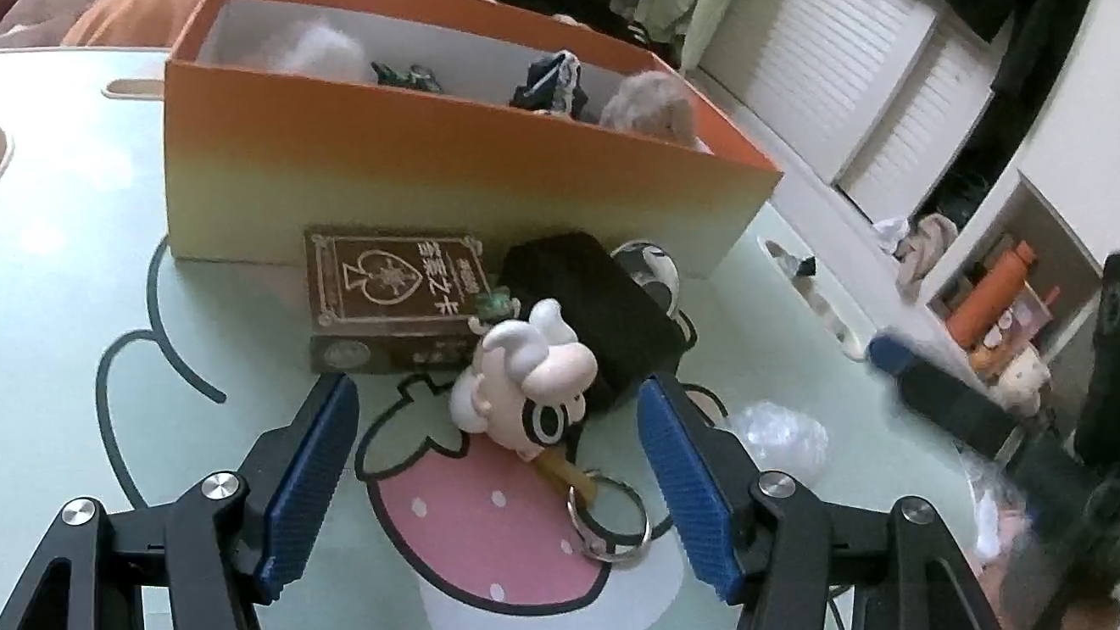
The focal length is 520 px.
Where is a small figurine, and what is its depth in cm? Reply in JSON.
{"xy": [527, 378], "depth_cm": 12.3}
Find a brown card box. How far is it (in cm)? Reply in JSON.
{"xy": [391, 298], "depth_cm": 14.2}
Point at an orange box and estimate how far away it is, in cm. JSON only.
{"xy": [268, 156], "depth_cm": 13.2}
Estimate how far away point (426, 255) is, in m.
0.159
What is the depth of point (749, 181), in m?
0.206
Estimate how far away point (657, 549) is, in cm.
13.0
